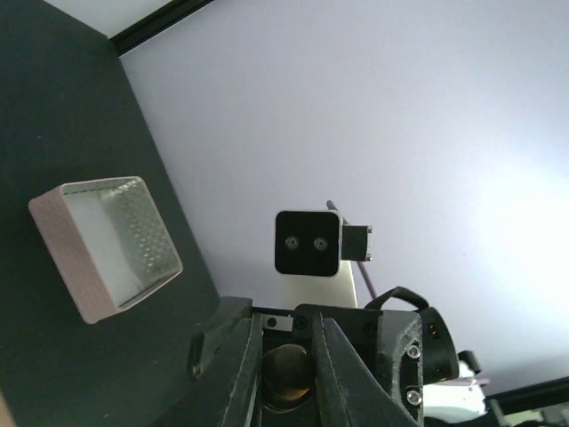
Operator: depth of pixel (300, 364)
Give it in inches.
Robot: 2.6 inches
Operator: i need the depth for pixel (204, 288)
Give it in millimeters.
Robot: 716 millimeters
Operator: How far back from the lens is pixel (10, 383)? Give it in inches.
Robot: 12.9 inches
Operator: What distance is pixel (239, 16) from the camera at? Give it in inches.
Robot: 29.2 inches
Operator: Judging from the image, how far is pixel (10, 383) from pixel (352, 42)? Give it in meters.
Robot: 0.747 meters
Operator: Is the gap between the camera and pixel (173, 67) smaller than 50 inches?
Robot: Yes
